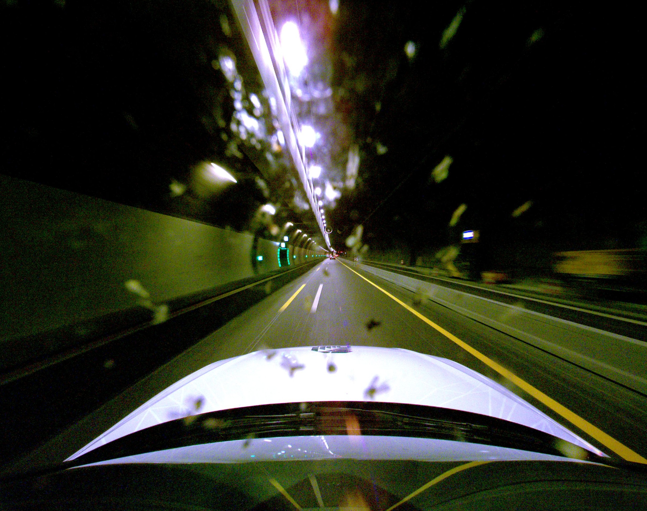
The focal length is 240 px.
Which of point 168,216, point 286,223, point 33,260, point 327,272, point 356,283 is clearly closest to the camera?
point 33,260

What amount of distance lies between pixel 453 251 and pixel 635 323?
10.2 m

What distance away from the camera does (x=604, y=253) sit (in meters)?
7.48

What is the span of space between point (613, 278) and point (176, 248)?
48.7ft

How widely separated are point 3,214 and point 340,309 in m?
7.09

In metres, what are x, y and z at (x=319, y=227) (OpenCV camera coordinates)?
(-1.15, -3.54, 32.48)

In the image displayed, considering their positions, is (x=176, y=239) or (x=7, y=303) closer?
(x=7, y=303)

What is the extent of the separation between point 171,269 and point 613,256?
48.1 feet

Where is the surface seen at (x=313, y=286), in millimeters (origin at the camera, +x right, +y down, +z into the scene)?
(-730, 1538, 11757)

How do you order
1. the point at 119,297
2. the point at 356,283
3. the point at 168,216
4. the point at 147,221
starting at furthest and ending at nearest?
the point at 356,283
the point at 168,216
the point at 147,221
the point at 119,297

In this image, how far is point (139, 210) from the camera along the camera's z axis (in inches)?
294

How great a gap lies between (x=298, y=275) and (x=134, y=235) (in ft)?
37.7

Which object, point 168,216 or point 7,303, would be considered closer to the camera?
point 7,303

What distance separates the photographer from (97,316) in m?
6.01

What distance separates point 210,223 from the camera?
1175cm

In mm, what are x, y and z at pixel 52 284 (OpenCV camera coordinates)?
(-6008, 643, 5273)

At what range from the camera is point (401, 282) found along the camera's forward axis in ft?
37.5

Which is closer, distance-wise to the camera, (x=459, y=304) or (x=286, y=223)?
(x=459, y=304)

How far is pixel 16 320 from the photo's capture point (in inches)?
180

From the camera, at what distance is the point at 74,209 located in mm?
5637

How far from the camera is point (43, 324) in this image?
4934 mm

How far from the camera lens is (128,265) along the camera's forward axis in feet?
24.0

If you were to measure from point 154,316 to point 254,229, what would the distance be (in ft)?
41.6
